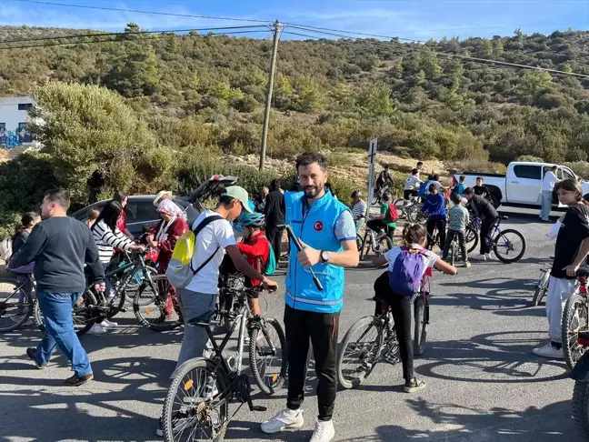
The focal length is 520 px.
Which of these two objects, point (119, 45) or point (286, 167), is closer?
point (286, 167)

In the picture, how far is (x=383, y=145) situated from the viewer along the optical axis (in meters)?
30.4

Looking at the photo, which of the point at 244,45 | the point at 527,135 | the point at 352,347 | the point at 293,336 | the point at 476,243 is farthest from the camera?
the point at 244,45

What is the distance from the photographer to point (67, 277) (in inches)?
188

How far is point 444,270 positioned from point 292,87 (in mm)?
50462

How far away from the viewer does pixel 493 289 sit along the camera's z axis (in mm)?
8781

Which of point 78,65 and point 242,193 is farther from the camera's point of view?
point 78,65

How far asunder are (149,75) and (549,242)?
41.1 m

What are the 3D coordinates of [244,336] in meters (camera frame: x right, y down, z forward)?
(-0.41, 0.93, 4.18)

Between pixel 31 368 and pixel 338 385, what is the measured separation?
10.4 ft

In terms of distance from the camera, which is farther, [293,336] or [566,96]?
[566,96]

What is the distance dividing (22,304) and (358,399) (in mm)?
4462

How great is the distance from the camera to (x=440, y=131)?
1215 inches

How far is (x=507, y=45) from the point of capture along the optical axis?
74.9 m

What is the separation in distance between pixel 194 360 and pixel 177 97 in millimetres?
43165

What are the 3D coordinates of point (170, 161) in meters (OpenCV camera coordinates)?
(-4.06, -1.95, 16.92)

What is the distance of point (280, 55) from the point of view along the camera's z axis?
69.0m

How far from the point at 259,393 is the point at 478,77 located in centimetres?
6048

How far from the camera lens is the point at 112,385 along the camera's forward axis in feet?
16.3

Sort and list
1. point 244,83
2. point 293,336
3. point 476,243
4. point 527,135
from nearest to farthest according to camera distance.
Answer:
1. point 293,336
2. point 476,243
3. point 527,135
4. point 244,83

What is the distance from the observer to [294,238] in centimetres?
336

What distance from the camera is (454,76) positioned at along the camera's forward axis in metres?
56.6

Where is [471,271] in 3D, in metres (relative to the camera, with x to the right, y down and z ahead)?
(3.48, 0.99, 10.19)
